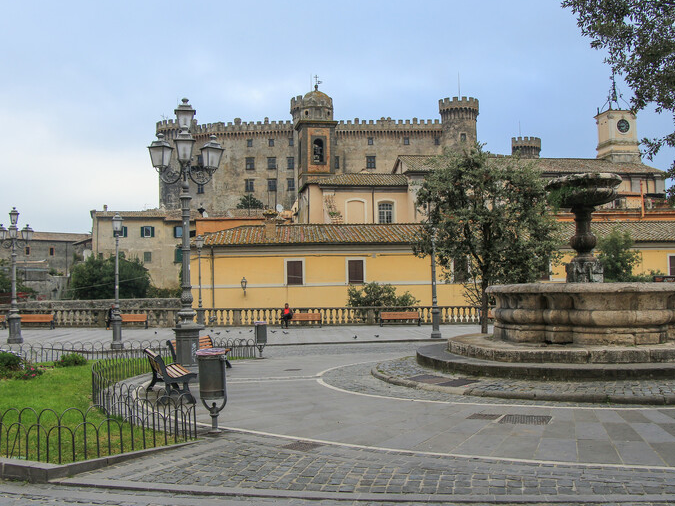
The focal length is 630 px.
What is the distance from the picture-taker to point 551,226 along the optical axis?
16.4 meters

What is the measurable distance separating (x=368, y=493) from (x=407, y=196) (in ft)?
147

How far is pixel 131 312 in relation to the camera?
1245 inches

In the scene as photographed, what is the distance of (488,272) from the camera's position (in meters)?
16.6

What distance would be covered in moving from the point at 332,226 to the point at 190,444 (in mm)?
29470

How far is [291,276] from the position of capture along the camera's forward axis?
33.6m

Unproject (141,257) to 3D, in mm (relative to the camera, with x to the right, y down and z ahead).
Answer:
(-22237, 502, 71422)

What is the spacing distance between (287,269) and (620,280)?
17515 mm

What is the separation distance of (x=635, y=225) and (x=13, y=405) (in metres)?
38.2

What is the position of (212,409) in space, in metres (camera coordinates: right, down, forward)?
(-1.51, 1.89, 7.61)

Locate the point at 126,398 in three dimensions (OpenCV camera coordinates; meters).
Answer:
(-2.79, 1.92, 8.35)

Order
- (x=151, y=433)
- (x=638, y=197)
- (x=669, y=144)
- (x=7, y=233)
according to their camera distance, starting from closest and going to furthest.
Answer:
(x=151, y=433) < (x=669, y=144) < (x=7, y=233) < (x=638, y=197)

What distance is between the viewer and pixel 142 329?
2861 cm

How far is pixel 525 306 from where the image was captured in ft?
38.9

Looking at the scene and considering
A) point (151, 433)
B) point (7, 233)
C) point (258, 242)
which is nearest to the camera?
point (151, 433)

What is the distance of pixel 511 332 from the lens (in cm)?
1229

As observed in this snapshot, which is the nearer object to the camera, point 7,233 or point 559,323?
point 559,323

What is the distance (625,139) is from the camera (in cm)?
6375

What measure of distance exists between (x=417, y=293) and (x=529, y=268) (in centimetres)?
1778

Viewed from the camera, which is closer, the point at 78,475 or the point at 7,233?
the point at 78,475

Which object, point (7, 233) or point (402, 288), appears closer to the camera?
point (7, 233)

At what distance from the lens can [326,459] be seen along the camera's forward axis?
21.1ft

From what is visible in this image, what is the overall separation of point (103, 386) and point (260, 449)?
16.0ft
